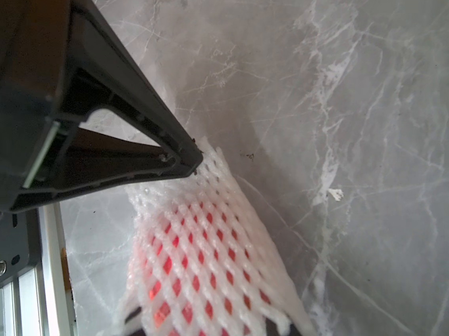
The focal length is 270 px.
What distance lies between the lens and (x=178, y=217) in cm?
12.9

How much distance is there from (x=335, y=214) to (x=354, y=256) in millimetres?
21

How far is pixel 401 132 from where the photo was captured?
150 millimetres

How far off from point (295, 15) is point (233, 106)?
73 mm

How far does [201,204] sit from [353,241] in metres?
0.08

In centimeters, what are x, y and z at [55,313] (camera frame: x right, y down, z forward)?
(-13.2, 10.6, 19.9)

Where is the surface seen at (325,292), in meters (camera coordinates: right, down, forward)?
(0.052, 0.060, 0.142)

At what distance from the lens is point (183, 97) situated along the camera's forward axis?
20.6cm

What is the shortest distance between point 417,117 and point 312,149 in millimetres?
54

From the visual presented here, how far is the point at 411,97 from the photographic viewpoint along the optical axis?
152 millimetres

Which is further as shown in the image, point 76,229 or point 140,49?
point 140,49

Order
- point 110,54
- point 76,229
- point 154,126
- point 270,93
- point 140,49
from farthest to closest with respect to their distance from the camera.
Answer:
point 140,49 > point 76,229 > point 270,93 > point 154,126 > point 110,54

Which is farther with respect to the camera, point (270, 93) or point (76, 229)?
point (76, 229)

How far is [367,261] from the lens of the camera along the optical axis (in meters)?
0.14

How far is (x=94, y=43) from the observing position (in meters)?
0.07

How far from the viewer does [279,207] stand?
0.16 m

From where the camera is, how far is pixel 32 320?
0.20 m

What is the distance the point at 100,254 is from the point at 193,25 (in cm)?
18.7

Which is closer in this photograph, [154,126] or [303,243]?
[154,126]

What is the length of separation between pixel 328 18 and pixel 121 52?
152mm

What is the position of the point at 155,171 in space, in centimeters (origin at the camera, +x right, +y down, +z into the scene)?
(-3.2, 0.1, 12.3)

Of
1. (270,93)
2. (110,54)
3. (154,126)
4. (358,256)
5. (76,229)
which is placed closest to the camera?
(110,54)

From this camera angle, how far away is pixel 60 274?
0.686 ft
